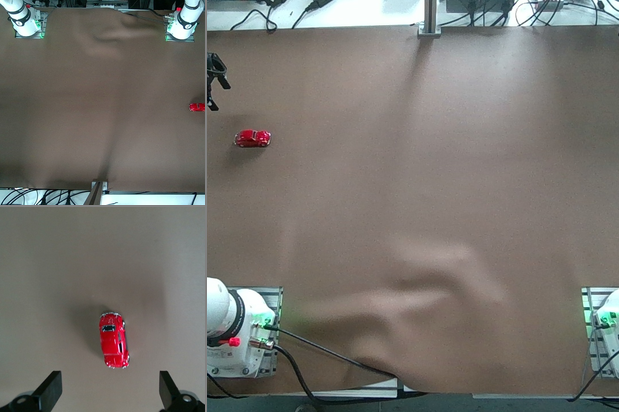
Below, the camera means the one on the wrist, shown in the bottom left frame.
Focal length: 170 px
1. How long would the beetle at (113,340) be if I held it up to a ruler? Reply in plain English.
101 millimetres, roughly.
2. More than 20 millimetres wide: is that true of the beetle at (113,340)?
yes
